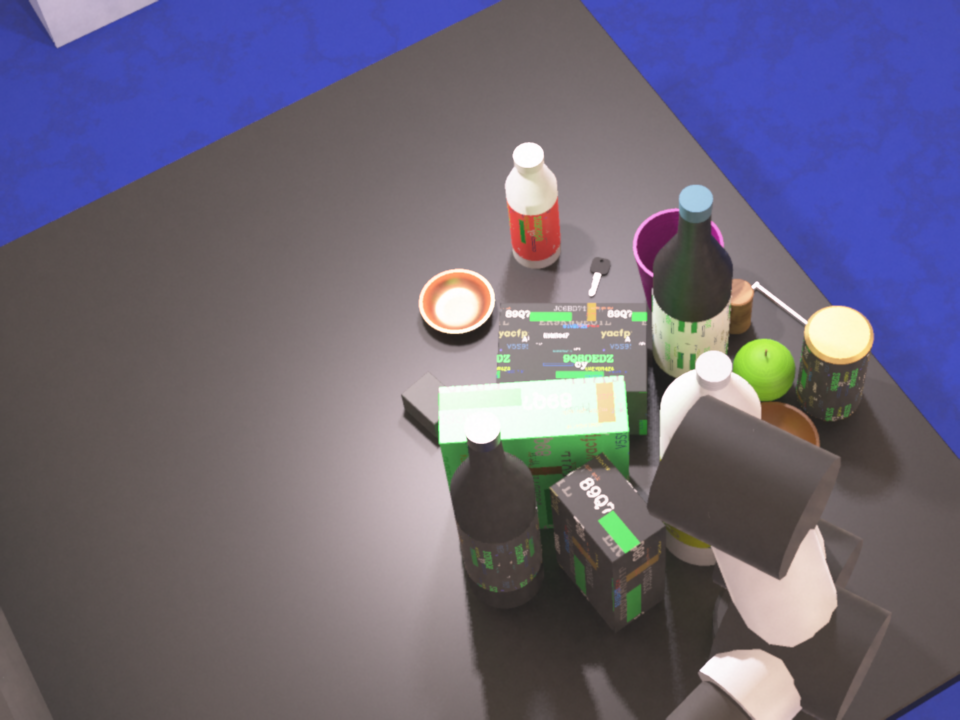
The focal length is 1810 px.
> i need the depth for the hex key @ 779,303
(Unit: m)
1.91
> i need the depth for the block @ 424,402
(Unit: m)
1.85
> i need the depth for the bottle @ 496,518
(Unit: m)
1.60
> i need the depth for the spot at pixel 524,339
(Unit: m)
1.81
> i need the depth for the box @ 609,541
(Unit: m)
1.61
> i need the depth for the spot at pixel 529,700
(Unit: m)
1.71
